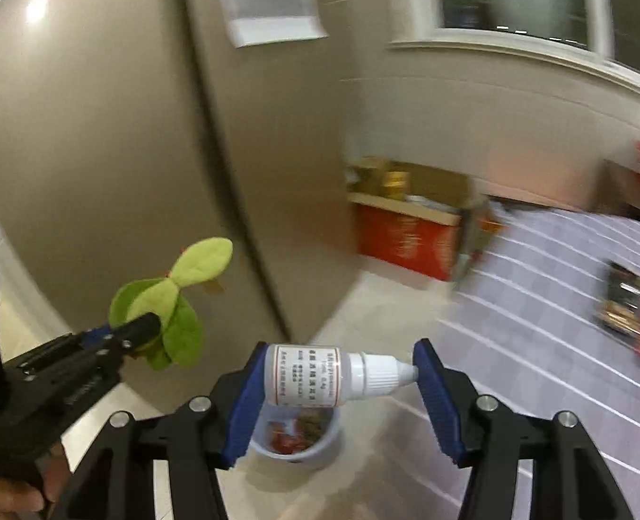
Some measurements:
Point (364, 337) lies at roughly 1019 millimeters from the camera.
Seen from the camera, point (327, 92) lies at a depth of 747 millimeters.
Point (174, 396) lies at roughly 622 millimeters from the camera.
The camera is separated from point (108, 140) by 364 millimeters.
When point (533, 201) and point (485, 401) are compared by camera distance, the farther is point (533, 201).
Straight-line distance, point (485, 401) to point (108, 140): 559 millimeters.
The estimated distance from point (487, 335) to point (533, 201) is 1039 millimeters.
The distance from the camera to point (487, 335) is 170 millimeters.
